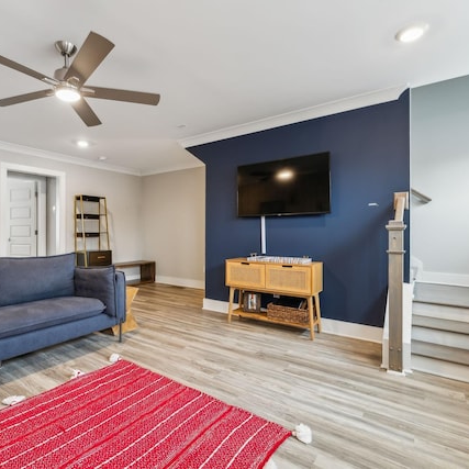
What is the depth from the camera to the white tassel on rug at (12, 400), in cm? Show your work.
Edge pixels: (1, 402), (26, 397)
Real span across the view ~ 16.5 cm
Apparent span = sqrt((26 - 1)**2 + (402 - 397)**2) = 25 px
Focal length ~ 300 px
Depth = focal length * real span / apparent span = 300 * 16.5 / 25 = 198.0 cm
